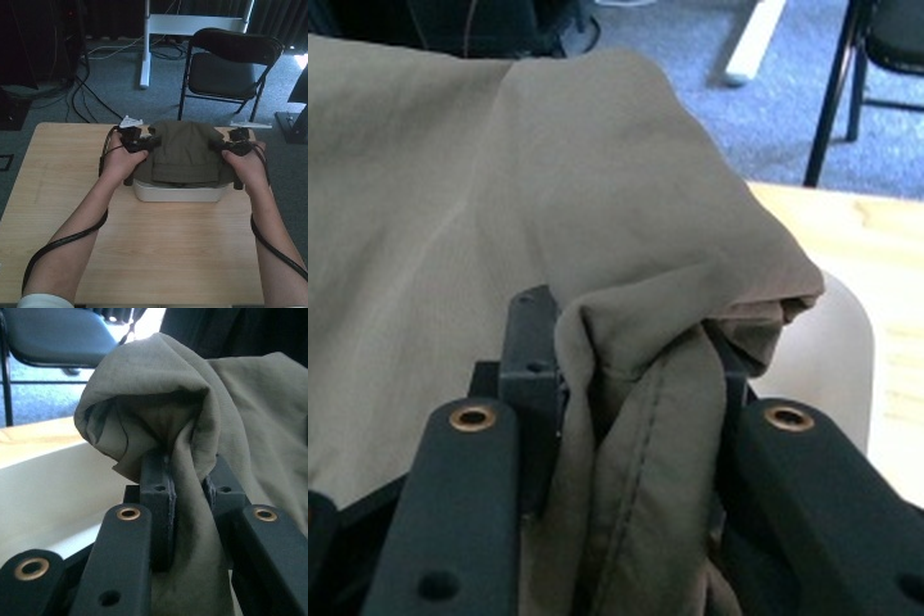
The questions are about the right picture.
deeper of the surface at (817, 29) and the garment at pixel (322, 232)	The surface at (817, 29).
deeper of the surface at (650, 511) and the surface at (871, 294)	The surface at (871, 294).
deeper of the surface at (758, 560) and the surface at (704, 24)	The surface at (704, 24).
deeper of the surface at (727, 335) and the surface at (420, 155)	The surface at (420, 155).
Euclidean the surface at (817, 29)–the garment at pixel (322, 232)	1692 mm.
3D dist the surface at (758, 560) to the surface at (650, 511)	13 mm.
